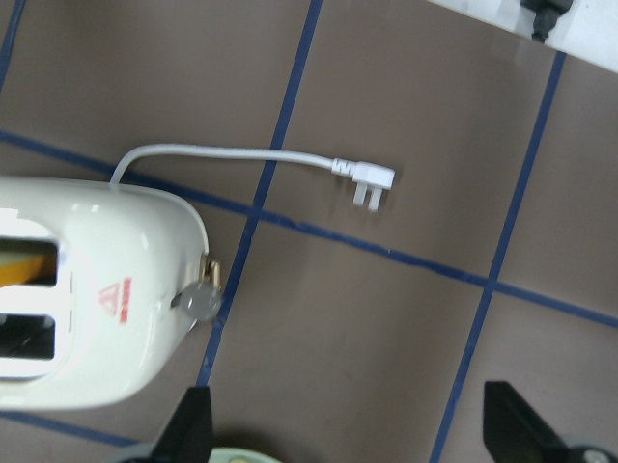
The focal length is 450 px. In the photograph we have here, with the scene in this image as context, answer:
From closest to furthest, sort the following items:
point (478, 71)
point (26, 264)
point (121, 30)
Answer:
point (26, 264), point (121, 30), point (478, 71)

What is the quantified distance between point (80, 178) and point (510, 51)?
418 mm

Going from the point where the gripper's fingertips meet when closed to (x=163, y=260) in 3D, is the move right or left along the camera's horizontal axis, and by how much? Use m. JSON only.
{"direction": "left", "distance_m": 0.098}

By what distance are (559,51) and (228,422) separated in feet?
1.577

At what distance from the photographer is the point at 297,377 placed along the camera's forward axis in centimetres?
42.6

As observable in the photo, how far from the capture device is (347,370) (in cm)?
43.1

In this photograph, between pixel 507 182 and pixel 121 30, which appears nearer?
pixel 121 30

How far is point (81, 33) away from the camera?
0.390 meters

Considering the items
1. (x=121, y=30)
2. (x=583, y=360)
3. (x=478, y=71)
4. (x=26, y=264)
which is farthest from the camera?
(x=583, y=360)

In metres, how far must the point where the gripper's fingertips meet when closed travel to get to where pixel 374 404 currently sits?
0.302

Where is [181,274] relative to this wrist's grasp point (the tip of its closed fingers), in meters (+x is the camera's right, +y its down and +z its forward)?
(-0.093, -0.032, 0.113)

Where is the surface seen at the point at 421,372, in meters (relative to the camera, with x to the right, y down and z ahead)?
(0.105, 0.142, 0.439)

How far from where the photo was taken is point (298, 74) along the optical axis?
41.1cm

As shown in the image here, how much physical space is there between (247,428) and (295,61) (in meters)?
0.348

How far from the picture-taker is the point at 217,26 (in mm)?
401

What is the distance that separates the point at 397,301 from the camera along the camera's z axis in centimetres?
43.3

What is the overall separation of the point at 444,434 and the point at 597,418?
0.541ft

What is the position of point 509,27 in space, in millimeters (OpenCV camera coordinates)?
(189, -196, 433)

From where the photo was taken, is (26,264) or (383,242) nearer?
(26,264)

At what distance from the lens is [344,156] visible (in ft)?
1.375

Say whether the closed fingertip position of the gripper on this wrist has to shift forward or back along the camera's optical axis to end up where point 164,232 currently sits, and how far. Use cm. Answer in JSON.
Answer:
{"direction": "forward", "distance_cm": 10.2}

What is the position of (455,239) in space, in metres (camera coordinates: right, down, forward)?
(0.137, 0.011, 0.435)

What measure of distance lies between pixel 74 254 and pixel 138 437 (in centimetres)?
24.8

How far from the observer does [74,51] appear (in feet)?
1.280

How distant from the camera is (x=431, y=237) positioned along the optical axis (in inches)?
17.01

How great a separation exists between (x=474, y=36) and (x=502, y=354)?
1.028 ft

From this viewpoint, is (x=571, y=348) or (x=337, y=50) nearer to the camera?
(x=337, y=50)
